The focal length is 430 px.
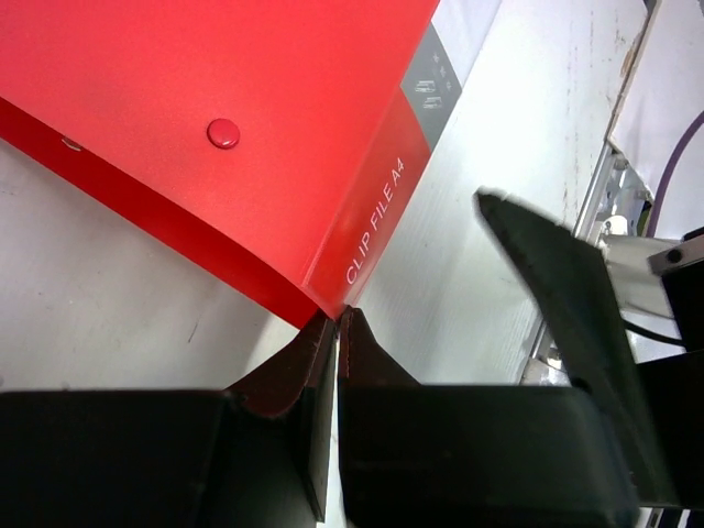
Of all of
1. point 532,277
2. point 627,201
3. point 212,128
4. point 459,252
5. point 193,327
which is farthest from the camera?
point 627,201

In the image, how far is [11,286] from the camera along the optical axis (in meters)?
0.146

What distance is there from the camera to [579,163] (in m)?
0.361

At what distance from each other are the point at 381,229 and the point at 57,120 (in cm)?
9.7

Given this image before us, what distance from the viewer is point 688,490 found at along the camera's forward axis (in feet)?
0.438

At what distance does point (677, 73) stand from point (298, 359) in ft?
1.798

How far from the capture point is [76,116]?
0.319 feet

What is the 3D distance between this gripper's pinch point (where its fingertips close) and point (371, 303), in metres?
0.091

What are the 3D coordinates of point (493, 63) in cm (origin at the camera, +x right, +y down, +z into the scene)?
(9.6, -13.3, 28.3)

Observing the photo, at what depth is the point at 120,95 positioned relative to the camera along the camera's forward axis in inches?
3.98

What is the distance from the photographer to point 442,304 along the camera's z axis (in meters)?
0.278

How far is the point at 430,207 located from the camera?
26.2 cm

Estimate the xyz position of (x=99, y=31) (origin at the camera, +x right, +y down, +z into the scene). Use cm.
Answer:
(-6.0, -5.5, 10.0)

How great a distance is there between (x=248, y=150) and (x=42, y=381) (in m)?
0.122

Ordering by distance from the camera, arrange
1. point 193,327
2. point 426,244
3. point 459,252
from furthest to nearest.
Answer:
point 459,252
point 426,244
point 193,327

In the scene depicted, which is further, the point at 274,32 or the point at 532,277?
the point at 532,277

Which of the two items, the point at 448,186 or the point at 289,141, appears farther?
the point at 448,186

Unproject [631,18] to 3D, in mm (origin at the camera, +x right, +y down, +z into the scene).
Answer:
(258, -223, 383)

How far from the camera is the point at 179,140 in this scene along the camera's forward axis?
106mm

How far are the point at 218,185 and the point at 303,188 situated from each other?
0.024m

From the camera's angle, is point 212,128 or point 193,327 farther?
point 193,327

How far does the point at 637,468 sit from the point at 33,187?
0.228 meters

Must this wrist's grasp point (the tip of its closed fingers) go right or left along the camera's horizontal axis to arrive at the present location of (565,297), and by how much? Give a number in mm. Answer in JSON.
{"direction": "right", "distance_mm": 78}

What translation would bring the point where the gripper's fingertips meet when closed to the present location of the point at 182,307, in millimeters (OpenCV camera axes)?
(-66, 3, 31)

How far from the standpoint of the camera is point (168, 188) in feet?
0.344

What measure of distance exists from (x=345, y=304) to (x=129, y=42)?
9.3cm

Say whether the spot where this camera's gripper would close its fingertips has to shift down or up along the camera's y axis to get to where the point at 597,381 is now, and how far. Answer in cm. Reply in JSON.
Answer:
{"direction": "down", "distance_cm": 2.4}
